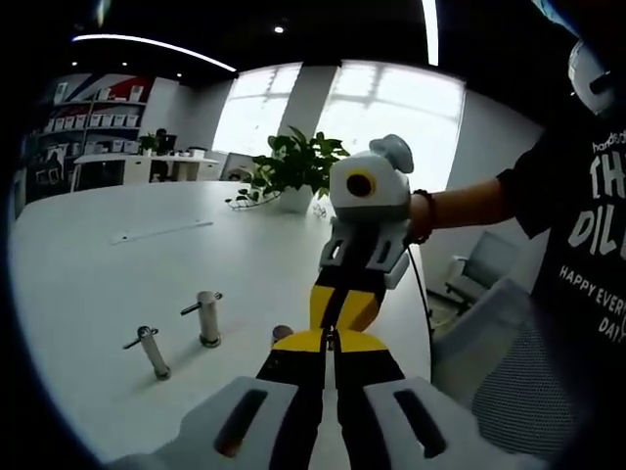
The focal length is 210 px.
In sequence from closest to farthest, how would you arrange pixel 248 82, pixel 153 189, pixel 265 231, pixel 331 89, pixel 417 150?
pixel 265 231 < pixel 153 189 < pixel 417 150 < pixel 331 89 < pixel 248 82

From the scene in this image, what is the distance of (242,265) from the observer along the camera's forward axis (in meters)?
0.366

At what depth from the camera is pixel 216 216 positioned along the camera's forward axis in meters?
0.565

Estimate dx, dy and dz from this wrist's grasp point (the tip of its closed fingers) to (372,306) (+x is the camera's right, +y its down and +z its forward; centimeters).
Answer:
(3.0, -0.9, 2.9)

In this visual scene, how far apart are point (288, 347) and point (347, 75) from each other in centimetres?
315.8

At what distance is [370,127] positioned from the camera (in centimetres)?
225.0

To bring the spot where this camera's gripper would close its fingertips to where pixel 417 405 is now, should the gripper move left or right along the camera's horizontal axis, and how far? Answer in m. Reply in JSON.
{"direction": "right", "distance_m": 0.024}

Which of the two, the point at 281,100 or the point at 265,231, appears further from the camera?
the point at 281,100

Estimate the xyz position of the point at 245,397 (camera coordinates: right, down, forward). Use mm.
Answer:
(-25, 50, 48)

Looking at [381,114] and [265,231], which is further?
[381,114]

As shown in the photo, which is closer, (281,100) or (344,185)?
(344,185)

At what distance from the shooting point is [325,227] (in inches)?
31.31

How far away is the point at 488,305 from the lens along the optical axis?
250mm

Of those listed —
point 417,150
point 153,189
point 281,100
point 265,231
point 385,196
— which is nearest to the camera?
point 385,196

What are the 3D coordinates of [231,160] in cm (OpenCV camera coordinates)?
(-97.4, -81.4, 187.1)

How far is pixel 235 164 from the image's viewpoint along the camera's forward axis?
6.212 feet

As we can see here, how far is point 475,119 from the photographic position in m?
1.712

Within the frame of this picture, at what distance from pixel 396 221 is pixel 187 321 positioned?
0.268 metres

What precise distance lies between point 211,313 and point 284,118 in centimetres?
312.3

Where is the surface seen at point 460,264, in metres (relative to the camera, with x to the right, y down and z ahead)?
(1.425, 0.272, 1.864)

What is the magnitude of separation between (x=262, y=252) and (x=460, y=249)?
7.673 ft

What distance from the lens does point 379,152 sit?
185 mm

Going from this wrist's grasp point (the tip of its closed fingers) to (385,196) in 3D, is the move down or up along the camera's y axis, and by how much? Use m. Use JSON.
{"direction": "up", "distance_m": 0.096}

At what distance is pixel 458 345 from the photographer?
0.244m

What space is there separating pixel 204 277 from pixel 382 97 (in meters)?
2.754

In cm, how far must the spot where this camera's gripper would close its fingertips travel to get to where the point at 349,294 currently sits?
4.3

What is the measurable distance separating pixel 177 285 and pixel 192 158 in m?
3.277
